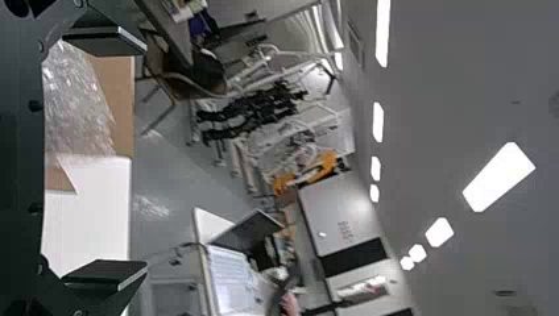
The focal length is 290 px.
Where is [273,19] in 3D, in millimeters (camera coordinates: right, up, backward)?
(-162, 2146, -4441)

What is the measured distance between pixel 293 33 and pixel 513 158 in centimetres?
368.5

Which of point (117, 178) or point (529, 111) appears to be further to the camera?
point (529, 111)

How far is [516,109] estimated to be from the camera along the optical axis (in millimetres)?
2107

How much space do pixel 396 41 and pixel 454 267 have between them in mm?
3727

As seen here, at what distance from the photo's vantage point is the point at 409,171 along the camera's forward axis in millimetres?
5187

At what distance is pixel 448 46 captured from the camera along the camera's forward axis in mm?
2637

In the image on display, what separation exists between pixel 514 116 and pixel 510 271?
74.68 inches

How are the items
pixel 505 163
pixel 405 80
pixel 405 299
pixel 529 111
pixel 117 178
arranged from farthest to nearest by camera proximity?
pixel 405 299, pixel 405 80, pixel 505 163, pixel 529 111, pixel 117 178

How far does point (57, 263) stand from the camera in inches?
15.58

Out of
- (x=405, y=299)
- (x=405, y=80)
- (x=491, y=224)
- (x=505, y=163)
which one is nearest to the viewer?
(x=505, y=163)

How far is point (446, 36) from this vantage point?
262.6 cm

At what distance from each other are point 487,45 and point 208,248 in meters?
2.44

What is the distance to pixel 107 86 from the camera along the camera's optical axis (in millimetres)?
673

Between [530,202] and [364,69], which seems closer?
[530,202]

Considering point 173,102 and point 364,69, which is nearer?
point 173,102

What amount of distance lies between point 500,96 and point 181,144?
9.198 ft

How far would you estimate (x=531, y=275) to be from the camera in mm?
2686

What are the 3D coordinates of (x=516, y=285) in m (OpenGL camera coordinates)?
(2.469, -1.370, -3.023)

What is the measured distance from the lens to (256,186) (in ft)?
16.08

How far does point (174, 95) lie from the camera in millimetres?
1971

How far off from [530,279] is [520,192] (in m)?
1.01

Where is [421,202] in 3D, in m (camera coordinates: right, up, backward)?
(2.474, -0.822, -5.143)
